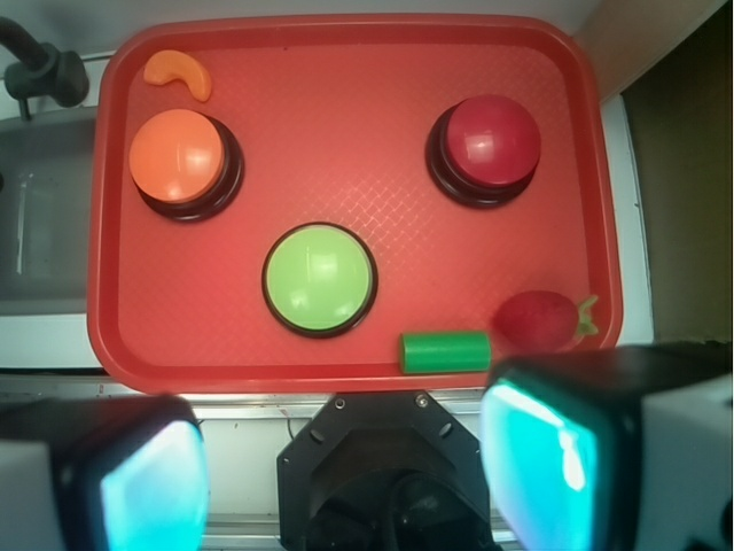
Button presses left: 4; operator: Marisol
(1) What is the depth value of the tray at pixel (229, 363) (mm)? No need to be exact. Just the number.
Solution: 290
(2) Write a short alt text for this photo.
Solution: A red tray holding three round push buttons and a few small objects, seen from above by a gripper camera.
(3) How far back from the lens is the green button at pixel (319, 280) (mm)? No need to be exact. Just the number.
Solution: 260
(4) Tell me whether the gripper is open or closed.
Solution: The gripper is open, with its two fingers spread wide apart.
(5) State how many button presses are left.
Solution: 4 button presses
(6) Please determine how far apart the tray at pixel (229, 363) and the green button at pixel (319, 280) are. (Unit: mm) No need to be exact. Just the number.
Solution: 100
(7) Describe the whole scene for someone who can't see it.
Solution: A red tray holds three domed buttons with dark bases, coloured orange, light green and red. Also on it are a curved orange piece, a green cylinder and a red strawberry-like item with green leaves. A grey sink and tap are at the left, and the gripper's fingers glow cyan at the bottom.
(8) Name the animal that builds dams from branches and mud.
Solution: The beaver
